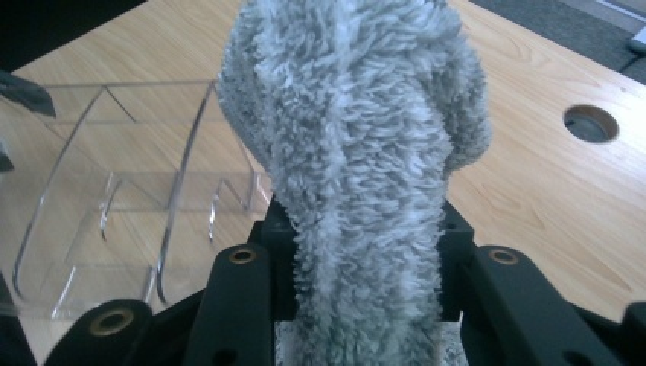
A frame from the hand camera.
> Quick one: the spot at pixel (165, 151) nearer the lens than the spot at pixel (328, 270)?
no
> Figure out whether the spot at pixel (105, 270) or the spot at pixel (590, 29) is nearer the camera. Reply in plain English.
It's the spot at pixel (105, 270).
> between the spot at pixel (194, 206) and the spot at pixel (366, 142) which is further from camera
Reply in plain English.
Farther: the spot at pixel (194, 206)
> how far is it the spot at pixel (165, 151) to the spot at pixel (366, 142)
(in cm) Reply in plain English.
About 33.3 cm.
> In this picture, how far from the camera is the spot at pixel (320, 110)? (in cm) Reply in plain English.
I'd estimate 6.9 cm.
